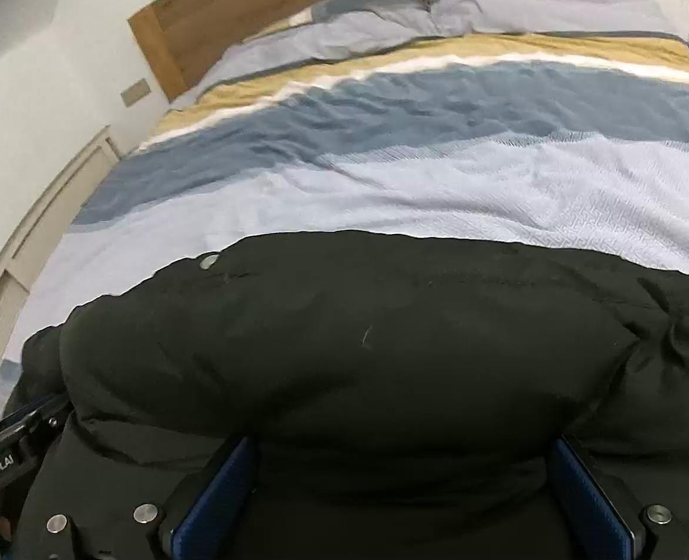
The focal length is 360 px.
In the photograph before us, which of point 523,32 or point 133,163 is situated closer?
point 523,32

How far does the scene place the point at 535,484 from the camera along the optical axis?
9.3 centimetres

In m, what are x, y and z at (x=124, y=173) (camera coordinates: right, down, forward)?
(-0.555, -0.278, 0.767)

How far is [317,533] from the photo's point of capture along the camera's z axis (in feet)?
0.32

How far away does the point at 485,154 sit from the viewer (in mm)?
340

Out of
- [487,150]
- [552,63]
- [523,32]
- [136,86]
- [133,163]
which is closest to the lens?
[487,150]

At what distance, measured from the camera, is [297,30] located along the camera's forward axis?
2.896 feet

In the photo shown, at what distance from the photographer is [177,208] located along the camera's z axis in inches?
19.75

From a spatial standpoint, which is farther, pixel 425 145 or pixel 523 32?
pixel 523 32

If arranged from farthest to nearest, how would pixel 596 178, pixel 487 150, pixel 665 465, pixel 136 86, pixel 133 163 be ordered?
pixel 136 86 → pixel 133 163 → pixel 487 150 → pixel 596 178 → pixel 665 465

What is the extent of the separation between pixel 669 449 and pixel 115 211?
811 mm

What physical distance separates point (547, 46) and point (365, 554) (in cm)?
87.7

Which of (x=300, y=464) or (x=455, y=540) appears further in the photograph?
(x=300, y=464)

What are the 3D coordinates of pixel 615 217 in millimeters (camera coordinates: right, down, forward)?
(210, -59, 230)

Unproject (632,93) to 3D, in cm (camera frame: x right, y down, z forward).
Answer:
(41.7, -31.5, 37.8)

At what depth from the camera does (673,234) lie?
0.20m

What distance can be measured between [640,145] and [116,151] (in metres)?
2.01

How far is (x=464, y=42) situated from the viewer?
66.8cm

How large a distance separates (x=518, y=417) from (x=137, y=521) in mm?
109

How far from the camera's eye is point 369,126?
1.539 feet

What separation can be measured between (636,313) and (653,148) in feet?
1.06

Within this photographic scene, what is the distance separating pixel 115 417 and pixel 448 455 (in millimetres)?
148

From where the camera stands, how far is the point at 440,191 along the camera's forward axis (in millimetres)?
325
